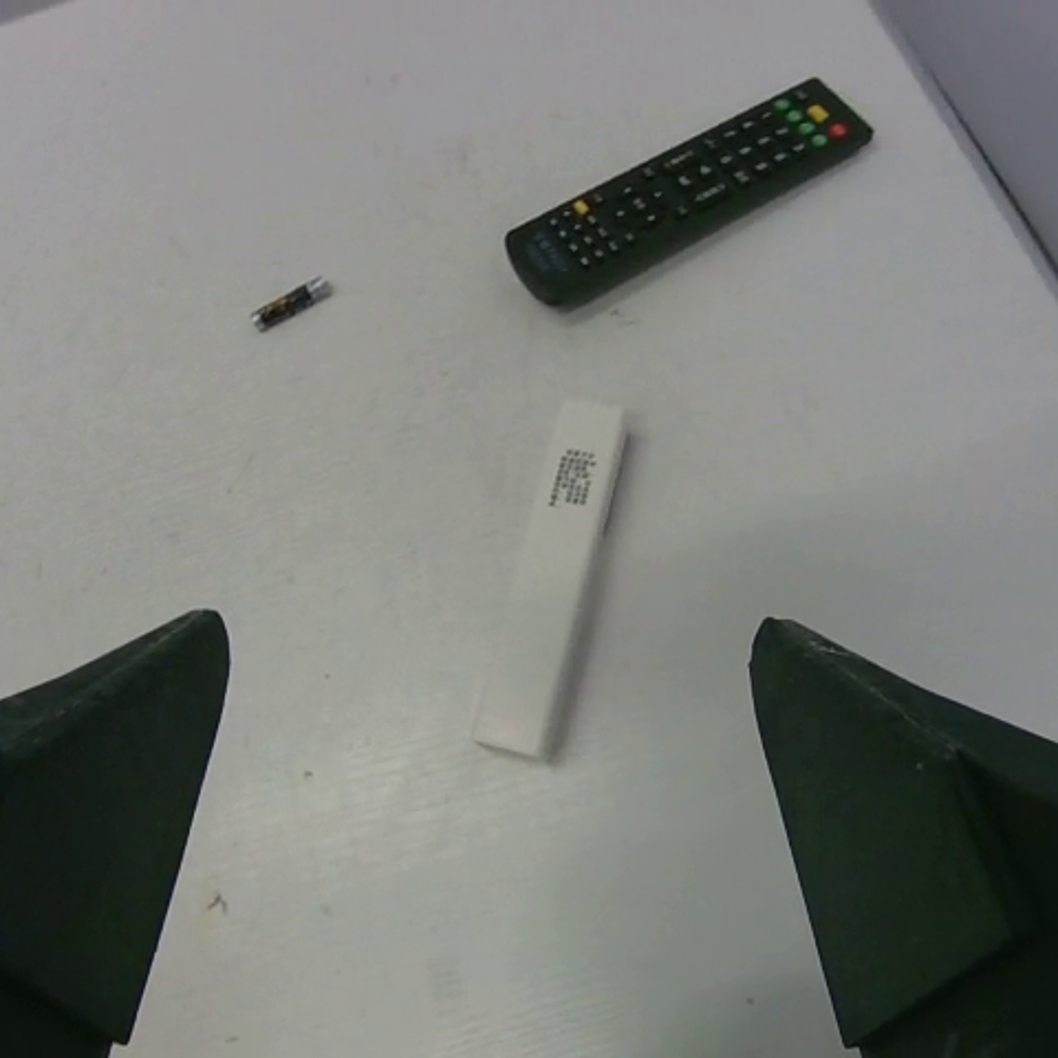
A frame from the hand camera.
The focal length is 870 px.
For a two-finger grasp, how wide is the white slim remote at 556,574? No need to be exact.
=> Around 3 cm
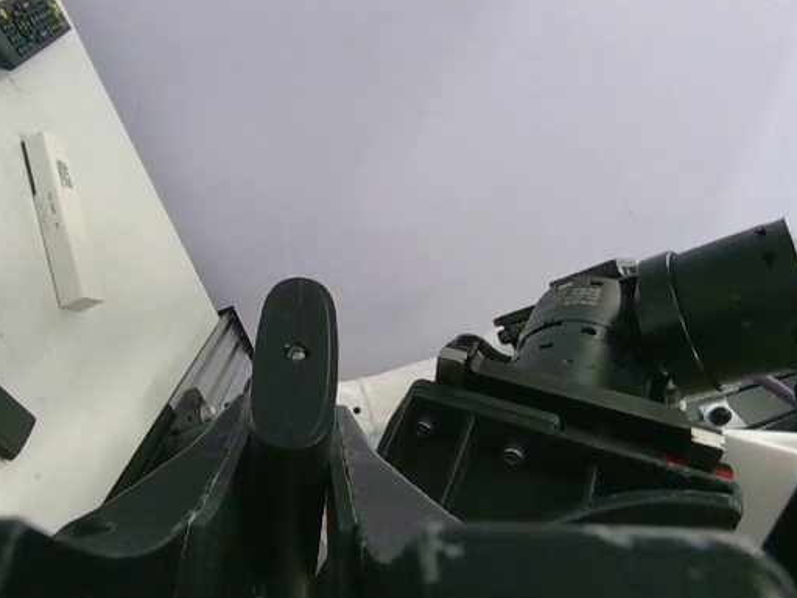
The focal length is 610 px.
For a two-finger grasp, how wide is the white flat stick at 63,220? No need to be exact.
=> Around 3 cm
